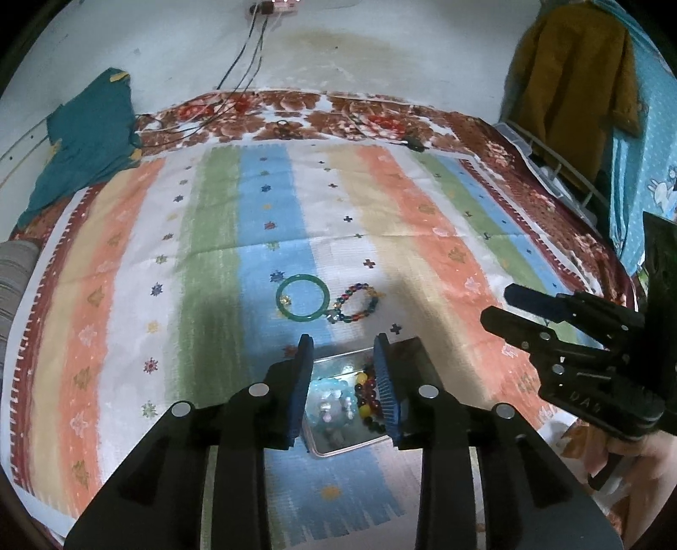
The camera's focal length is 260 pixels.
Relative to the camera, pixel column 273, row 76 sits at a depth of 72 cm.
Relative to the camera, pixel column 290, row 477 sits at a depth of 21 cm.
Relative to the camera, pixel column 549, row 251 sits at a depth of 57 cm.
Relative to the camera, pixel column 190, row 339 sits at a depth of 28 cm.
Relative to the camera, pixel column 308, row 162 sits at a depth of 59 cm.
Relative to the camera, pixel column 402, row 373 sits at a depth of 9 cm.
